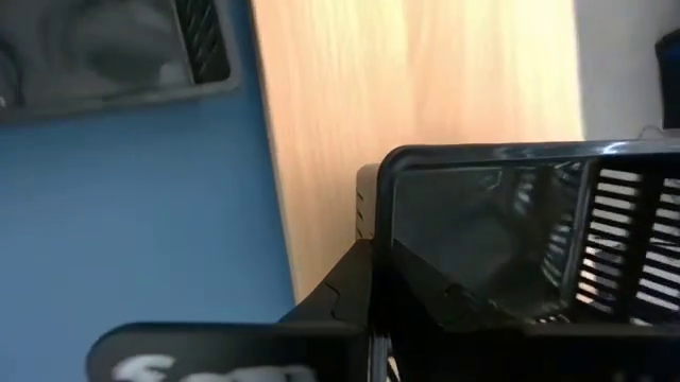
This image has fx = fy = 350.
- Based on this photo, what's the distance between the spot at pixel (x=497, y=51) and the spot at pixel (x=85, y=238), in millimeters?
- 219 millimeters
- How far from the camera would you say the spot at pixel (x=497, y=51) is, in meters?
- 0.181 meters
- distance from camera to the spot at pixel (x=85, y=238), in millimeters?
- 152 millimeters
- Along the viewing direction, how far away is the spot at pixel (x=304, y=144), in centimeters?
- 14.2 centimeters
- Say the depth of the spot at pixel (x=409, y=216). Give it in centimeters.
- 14.0 centimeters
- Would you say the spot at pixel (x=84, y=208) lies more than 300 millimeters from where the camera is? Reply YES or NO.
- NO
